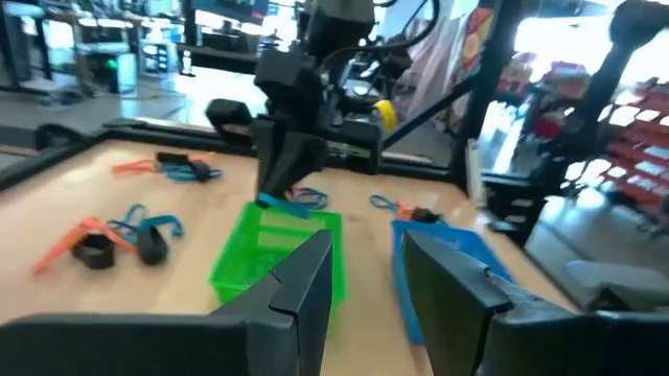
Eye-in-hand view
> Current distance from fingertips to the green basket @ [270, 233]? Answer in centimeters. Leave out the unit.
31.2
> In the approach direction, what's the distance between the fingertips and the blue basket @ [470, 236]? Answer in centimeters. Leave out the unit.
28.1
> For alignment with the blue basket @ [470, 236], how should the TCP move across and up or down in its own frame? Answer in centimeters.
right by 15.5; down by 14.1
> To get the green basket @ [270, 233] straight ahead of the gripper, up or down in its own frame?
down
